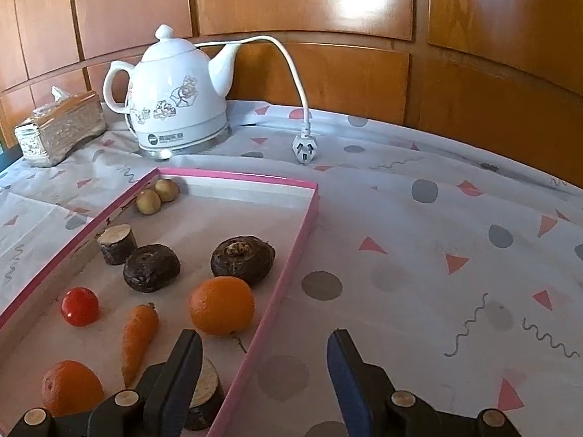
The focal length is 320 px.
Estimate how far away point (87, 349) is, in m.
0.194
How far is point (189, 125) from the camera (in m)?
0.418
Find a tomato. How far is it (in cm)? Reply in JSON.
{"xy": [81, 306], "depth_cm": 20.0}
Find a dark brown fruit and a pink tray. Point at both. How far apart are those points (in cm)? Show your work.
Dark brown fruit: at (243, 257), depth ≈ 22.6 cm
Pink tray: at (217, 205), depth ≈ 32.0 cm
Gap across the image ≈ 5.9 cm
Depth gap = 32.0 - 22.6 = 9.4 cm
Distance = √(gap across the image² + depth gap²) = √(5.9² + 9.4²) = 11.1 cm
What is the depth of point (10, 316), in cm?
18.7
